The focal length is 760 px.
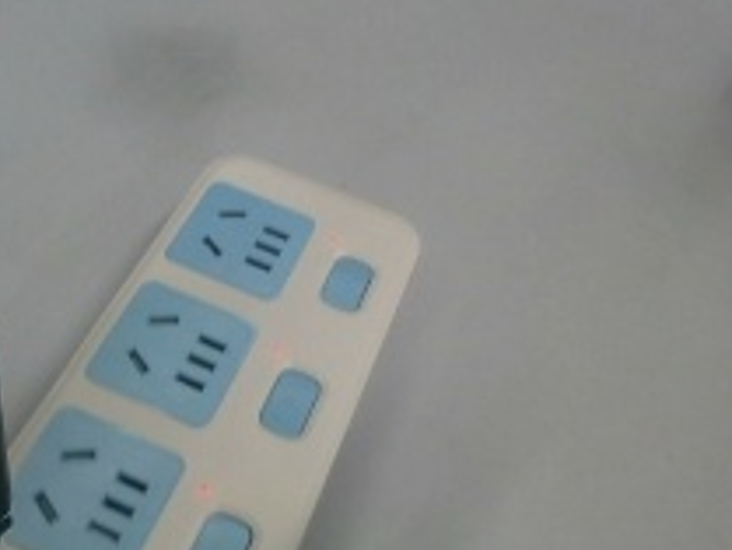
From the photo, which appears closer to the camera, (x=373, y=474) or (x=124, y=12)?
(x=373, y=474)

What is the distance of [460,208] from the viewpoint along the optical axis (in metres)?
0.282

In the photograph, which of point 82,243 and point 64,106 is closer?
point 82,243

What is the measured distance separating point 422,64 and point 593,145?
78 millimetres

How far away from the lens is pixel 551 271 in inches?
10.70

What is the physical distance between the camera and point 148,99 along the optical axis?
11.25 inches

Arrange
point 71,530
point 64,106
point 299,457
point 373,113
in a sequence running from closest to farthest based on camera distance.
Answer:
point 71,530 < point 299,457 < point 64,106 < point 373,113

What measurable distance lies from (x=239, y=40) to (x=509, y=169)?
12.3 centimetres

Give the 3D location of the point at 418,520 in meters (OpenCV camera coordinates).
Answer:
(0.014, 0.067, 0.207)

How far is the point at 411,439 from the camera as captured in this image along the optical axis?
0.726ft

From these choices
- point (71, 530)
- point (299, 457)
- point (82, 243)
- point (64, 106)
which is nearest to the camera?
point (71, 530)

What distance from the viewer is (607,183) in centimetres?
30.5

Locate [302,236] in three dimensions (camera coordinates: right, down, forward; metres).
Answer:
(-0.019, -0.011, 0.222)

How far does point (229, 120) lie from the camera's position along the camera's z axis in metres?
0.287

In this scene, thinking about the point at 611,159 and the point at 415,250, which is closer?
the point at 415,250

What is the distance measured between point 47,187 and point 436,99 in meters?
0.157

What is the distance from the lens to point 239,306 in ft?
0.668

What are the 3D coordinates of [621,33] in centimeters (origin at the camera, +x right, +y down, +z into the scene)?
(11.9, -11.3, 37.2)

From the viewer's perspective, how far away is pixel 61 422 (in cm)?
17.5

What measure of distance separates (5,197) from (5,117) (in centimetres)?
3.9

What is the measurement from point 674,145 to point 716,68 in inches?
2.67

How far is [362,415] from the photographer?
223mm

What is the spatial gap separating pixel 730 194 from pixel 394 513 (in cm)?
19.9
